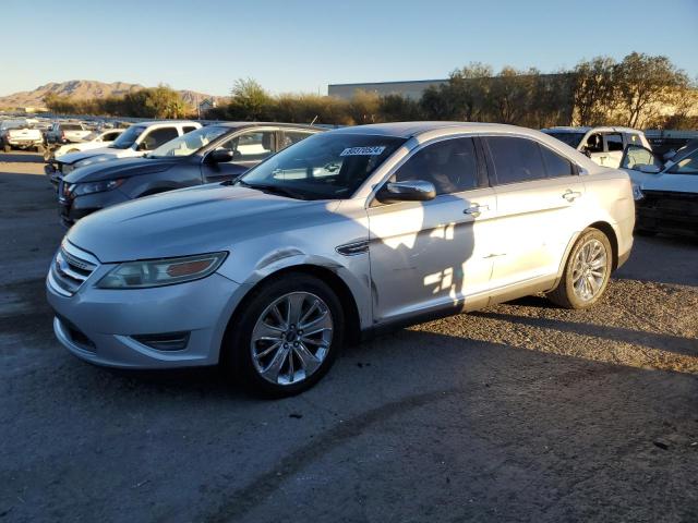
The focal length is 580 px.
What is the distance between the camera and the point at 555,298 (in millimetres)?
5406

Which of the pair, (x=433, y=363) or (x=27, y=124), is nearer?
(x=433, y=363)

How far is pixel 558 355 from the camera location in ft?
14.8

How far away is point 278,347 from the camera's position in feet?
11.9

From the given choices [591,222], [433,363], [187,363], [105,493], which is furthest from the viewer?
[591,222]

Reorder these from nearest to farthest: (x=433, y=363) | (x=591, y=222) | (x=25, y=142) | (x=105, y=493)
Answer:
1. (x=105, y=493)
2. (x=433, y=363)
3. (x=591, y=222)
4. (x=25, y=142)

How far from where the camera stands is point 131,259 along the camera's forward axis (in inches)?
132

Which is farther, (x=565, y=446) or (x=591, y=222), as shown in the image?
(x=591, y=222)

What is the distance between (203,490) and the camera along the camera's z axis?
276 cm

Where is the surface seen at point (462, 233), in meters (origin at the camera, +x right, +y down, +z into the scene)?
(0.86, -0.21, 4.38)

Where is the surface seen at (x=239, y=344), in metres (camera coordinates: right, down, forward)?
(-0.65, 0.49, 3.43)

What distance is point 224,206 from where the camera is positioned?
4.01m

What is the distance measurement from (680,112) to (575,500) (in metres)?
37.6

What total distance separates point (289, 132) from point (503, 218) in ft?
15.8

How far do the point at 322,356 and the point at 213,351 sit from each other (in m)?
0.76

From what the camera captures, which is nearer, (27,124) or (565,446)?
(565,446)

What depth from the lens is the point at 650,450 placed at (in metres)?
3.17

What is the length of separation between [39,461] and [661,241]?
916 centimetres

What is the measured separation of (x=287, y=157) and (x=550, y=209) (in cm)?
232

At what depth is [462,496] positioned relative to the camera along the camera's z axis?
275 centimetres

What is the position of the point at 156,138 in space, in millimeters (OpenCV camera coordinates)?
(-4150, -2645, 12508)

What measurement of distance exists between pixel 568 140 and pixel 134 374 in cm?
1200

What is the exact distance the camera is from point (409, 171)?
14.2 feet
